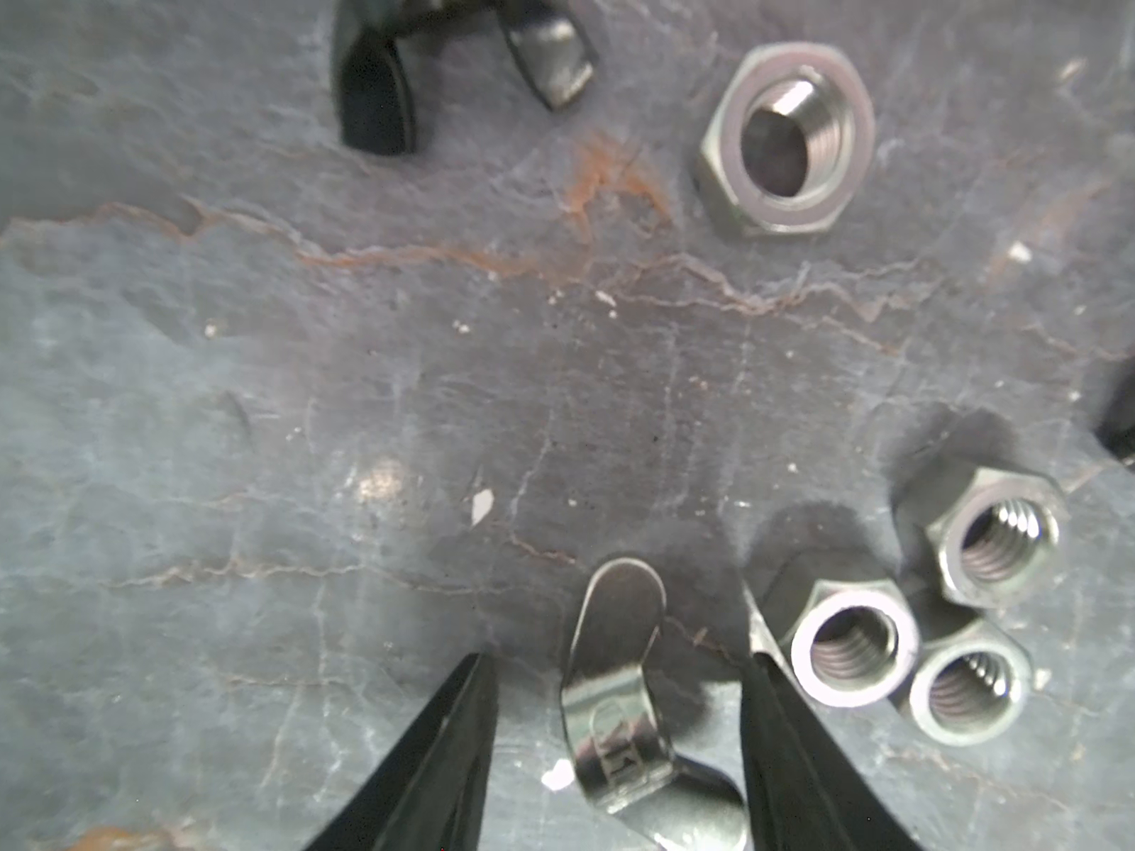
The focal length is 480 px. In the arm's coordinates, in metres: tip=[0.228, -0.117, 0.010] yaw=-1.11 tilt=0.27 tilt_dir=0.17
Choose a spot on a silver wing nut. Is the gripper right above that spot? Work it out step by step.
Silver wing nut: pixel (622, 700)
Going straight down, the gripper lands at: (610, 682)
Gap right in the image ≈ 0.002 m
Gap up in the image ≈ -0.001 m
Image right, in the arm's axes = (cos(yaw), sin(yaw)) = (cos(-1.11), sin(-1.11)) = (0.445, -0.896)
Image up, in the arm's axes = (-sin(yaw), cos(yaw)) = (0.896, 0.445)
Move = gap right × image right + gap up × image up = 0.002 × (0.445, -0.896) + (-0.001) × (0.896, 0.445) = (0.000, -0.002) m
Goal = tip + move = (0.228, -0.117) + (0.000, -0.002) = (0.228, -0.119) m
Length of the move = √(0.000² + (-0.002)²) = 0.002 m
Lined up (within 0.02 m)? 0.002 < 0.02, so yes
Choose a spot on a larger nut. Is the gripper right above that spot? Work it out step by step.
Larger nut: pixel (784, 140)
Going straight down, the gripper lands at: (610, 682)
Gap right in the image ≈ 0.030 m
Gap up in the image ≈ 0.094 m
Image right, in the arm's axes = (cos(yaw), sin(yaw)) = (cos(-1.11), sin(-1.11)) = (0.445, -0.896)
Image up, in the arm's axes = (-sin(yaw), cos(yaw)) = (0.896, 0.445)
Move = gap right × image right + gap up × image up = 0.030 × (0.445, -0.896) + 0.094 × (0.896, 0.445) = (0.098, 0.015) m
Goal = tip + move = (0.228, -0.117) + (0.098, 0.015) = (0.326, -0.102) m
Length of the move = √(0.098² + 0.015²) = 0.099 m
Lined up (within 0.02 m)? 0.099 ≥ 0.02, so no
